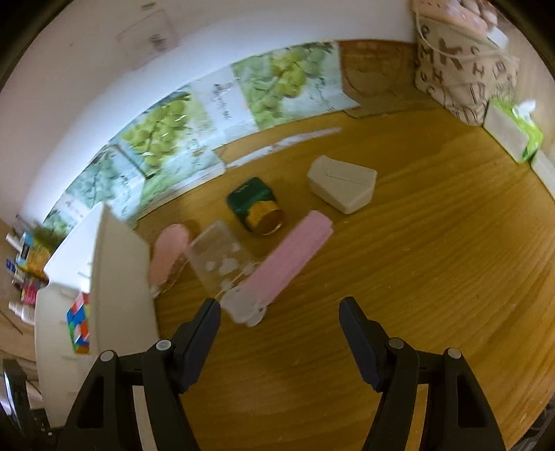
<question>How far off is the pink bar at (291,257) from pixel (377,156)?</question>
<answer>16.1 centimetres.</answer>
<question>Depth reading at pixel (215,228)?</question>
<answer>20.8 centimetres.</answer>
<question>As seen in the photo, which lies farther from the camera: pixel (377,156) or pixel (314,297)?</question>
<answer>Pixel (377,156).</answer>
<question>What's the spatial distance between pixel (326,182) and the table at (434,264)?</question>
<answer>12.1 centimetres.</answer>
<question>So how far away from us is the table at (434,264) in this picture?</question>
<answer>15.0 centimetres.</answer>
